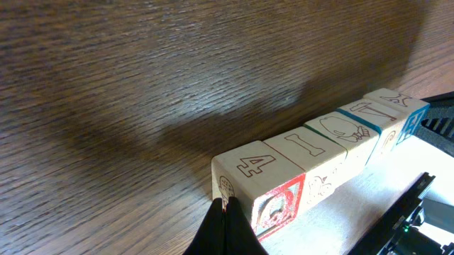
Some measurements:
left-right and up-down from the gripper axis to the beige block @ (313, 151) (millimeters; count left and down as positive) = [-40, -15]
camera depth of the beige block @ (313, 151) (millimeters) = 107
